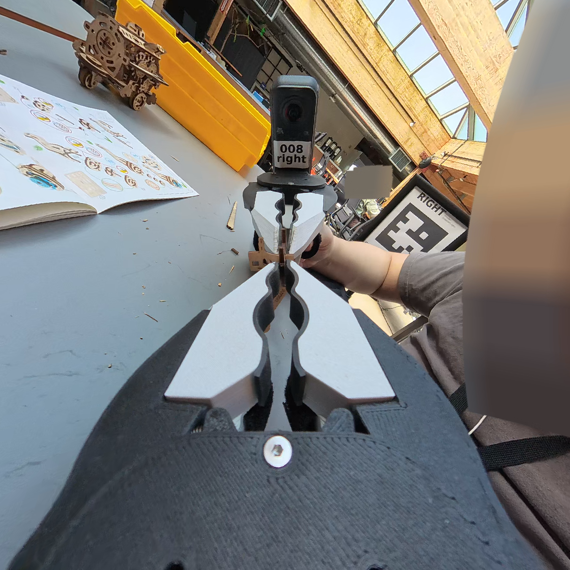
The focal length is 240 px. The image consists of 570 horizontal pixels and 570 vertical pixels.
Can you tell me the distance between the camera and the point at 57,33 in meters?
0.342

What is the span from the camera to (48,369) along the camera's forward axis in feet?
0.345

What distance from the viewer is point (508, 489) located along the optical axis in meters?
0.192

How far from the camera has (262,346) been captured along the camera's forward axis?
0.261 feet

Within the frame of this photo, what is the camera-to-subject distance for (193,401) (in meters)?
0.064

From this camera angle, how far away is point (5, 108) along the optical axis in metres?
0.177

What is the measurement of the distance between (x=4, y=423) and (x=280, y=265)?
0.127 meters

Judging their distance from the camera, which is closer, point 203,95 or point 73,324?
point 73,324

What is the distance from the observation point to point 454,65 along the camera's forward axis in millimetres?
3205

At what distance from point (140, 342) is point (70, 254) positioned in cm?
7.0

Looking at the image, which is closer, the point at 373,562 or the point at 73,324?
the point at 373,562

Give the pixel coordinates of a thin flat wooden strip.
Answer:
[276, 300]

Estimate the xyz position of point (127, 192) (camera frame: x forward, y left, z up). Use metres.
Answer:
(0.206, 0.136, 0.080)

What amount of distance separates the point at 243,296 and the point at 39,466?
0.311 ft

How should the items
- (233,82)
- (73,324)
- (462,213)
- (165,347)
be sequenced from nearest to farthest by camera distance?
(165,347)
(73,324)
(462,213)
(233,82)

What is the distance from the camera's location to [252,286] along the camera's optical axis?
4.29 inches

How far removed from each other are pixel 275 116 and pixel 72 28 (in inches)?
18.40

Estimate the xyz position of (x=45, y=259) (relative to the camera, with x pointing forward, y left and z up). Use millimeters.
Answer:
(134, 134, 14)
